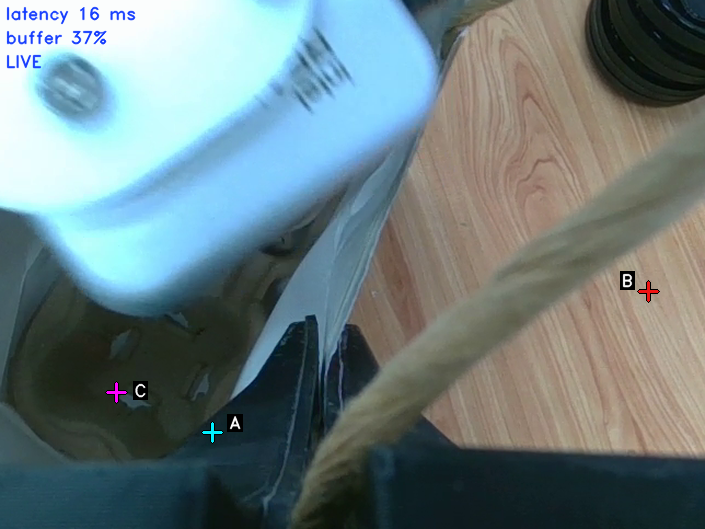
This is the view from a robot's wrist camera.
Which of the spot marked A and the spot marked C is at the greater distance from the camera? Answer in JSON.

{"value": "spot marked C"}

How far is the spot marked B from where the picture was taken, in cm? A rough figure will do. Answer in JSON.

{"value_cm": 41}

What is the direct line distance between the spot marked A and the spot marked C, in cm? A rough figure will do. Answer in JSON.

{"value_cm": 27}

